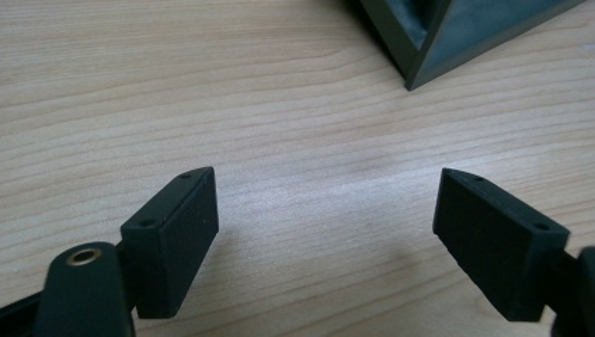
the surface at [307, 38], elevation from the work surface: 0.00 metres
